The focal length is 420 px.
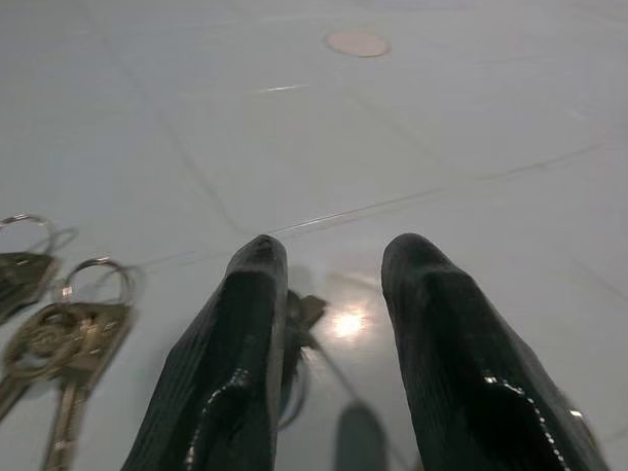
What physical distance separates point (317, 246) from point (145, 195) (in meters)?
0.076

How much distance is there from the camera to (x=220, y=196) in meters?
0.175

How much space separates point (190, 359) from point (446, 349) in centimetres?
4.1

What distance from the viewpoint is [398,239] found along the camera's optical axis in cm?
10.2

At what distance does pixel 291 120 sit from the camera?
223mm

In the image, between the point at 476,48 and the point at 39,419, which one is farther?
the point at 476,48

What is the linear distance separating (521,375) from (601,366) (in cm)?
9.4

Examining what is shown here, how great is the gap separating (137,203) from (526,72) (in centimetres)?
28.0

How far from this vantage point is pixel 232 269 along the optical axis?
0.279 ft

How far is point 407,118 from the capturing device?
23.4 cm

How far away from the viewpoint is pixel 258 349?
0.213 feet

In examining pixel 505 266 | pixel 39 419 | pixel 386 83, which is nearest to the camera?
pixel 39 419

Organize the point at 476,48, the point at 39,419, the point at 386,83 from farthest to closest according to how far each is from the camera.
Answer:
the point at 476,48 → the point at 386,83 → the point at 39,419

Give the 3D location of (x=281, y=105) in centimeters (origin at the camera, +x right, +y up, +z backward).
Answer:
(-1.9, 7.5, -23.4)

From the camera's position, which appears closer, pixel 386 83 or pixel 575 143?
pixel 575 143

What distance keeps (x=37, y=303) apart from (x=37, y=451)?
0.048m

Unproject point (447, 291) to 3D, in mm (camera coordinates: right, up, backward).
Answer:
(24, -10, -73)

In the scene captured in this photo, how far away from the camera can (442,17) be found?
0.366 metres

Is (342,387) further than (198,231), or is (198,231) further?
(198,231)

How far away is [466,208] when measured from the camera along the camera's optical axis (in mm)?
182

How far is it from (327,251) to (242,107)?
115 mm

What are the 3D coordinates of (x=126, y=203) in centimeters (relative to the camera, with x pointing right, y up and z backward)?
(-7.6, 1.3, -16.7)

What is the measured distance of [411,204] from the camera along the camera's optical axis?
181 millimetres
